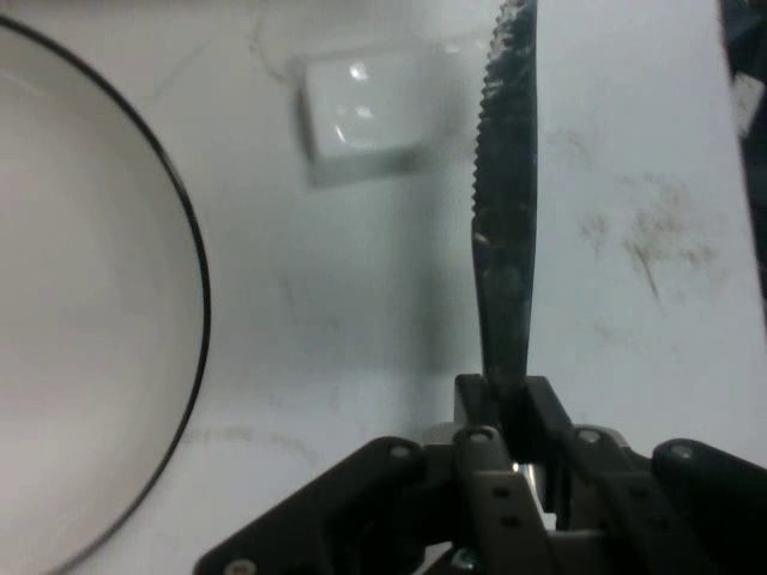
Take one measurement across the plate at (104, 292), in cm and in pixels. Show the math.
True span ~ 13.5 cm
Opposite edges: (104, 80), (104, 538)
Span in the image = 538 - 80 = 458 px
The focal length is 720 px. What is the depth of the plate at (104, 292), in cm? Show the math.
Depth = focal length * true span / span in the image = 720 * 13.5 / 458 = 21.2 cm
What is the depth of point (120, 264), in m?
0.229
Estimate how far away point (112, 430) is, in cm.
23.0
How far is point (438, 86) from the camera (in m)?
0.223
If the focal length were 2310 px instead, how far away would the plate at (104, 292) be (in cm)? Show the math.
Depth = focal length * true span / span in the image = 2310 * 13.5 / 458 = 68.1 cm
